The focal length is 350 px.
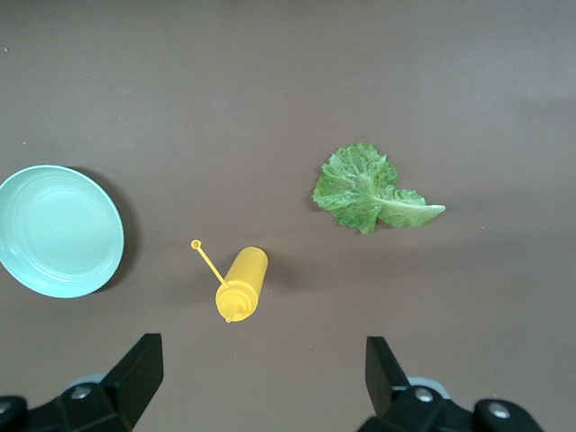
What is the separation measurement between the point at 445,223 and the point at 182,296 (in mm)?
413

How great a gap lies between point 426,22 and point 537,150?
0.236m

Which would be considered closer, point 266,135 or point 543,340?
point 266,135

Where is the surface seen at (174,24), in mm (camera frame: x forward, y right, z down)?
(466, -157, -260)

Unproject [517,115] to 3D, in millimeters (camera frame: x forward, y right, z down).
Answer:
(474, 313, -140)

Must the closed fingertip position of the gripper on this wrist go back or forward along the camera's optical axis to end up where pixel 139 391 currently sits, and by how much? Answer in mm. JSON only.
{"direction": "back", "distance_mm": 37}

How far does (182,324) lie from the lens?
553mm

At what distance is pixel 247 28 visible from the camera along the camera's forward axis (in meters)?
0.464

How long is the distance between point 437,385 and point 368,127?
1.397 feet

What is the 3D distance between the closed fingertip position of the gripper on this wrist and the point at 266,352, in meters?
0.426

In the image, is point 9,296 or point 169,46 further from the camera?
point 9,296

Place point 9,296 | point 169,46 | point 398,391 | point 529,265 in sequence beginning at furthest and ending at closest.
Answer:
1. point 9,296
2. point 529,265
3. point 169,46
4. point 398,391

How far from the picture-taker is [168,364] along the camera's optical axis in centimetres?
56.9

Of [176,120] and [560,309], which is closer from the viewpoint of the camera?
[176,120]

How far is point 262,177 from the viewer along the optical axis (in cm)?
50.2

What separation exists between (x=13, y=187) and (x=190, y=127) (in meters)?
0.272

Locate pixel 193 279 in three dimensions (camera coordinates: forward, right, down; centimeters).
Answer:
(53.7, -15.0, 9.6)

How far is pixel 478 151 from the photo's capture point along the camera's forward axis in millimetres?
485

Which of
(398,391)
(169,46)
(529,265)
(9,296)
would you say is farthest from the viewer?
(9,296)

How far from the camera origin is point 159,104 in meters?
0.486

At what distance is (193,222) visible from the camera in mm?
519

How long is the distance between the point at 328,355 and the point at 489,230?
12.19 inches

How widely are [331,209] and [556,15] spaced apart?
38.3 centimetres

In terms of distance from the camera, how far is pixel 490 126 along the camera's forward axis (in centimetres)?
47.8

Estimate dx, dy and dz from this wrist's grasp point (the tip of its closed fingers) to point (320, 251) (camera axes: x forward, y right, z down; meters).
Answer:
(0.358, 0.056, -0.009)

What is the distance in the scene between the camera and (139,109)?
488 mm

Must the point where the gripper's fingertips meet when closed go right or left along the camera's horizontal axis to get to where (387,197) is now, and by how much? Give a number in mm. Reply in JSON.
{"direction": "right", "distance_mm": 146}
